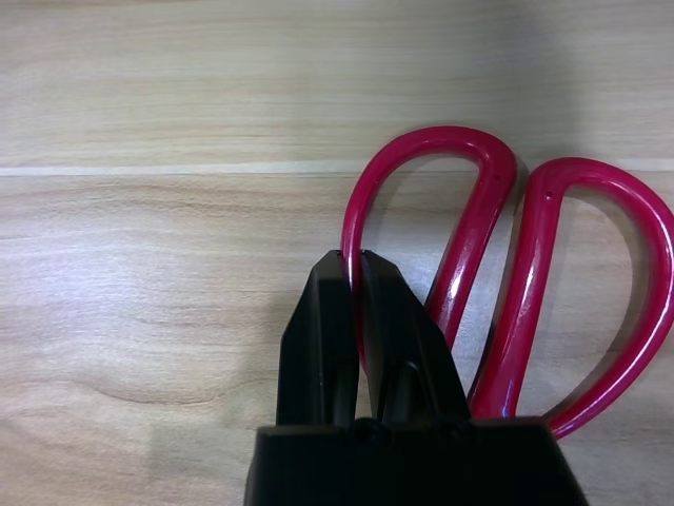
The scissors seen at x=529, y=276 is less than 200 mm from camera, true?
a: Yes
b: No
a
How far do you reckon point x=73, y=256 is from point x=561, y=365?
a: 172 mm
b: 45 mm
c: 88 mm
a
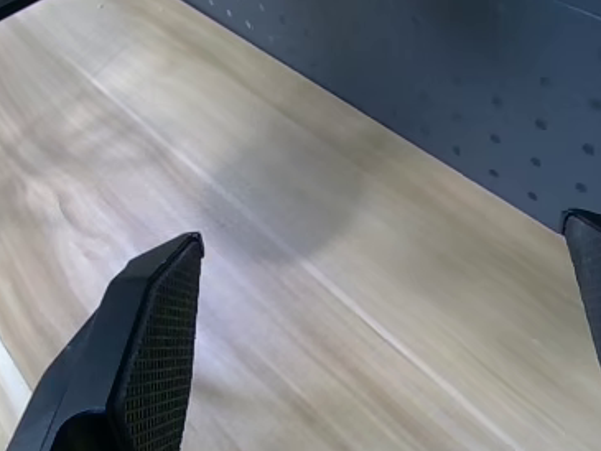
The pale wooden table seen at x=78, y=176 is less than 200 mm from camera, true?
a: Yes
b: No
b
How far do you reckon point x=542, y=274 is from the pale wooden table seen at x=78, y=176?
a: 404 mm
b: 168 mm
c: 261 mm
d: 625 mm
c
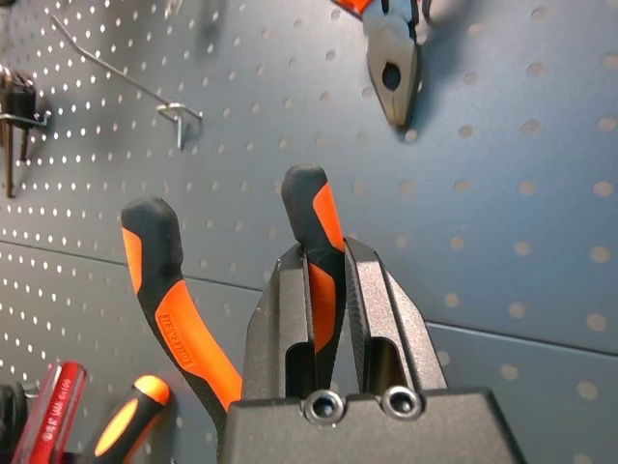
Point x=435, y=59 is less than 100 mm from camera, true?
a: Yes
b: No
b
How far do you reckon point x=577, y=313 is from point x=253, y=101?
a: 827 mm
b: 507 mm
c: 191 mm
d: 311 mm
c
